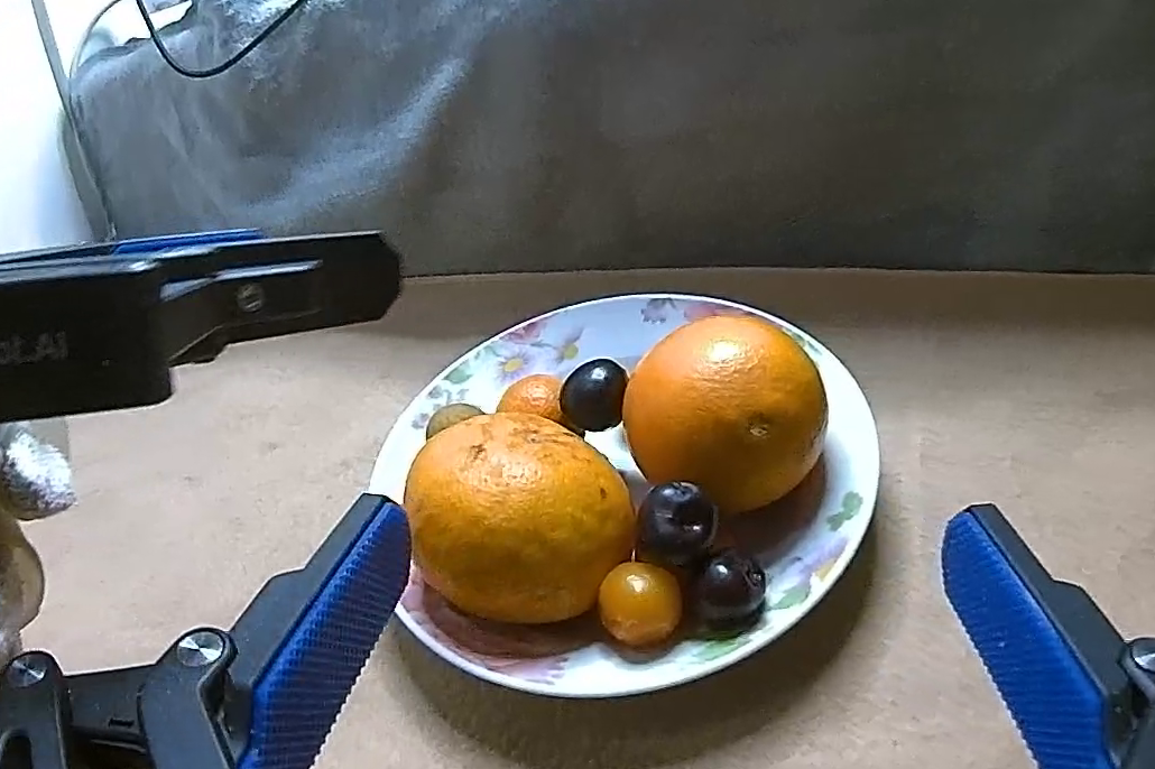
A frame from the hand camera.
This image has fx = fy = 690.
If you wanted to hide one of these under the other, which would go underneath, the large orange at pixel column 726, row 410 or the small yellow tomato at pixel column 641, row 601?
the small yellow tomato
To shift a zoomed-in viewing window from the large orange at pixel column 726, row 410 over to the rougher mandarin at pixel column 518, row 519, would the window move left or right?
left
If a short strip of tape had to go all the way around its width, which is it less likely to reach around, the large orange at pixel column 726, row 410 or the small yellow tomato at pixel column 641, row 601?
the large orange
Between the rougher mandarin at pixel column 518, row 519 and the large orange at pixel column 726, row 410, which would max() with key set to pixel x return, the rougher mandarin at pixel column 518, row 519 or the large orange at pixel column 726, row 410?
the large orange
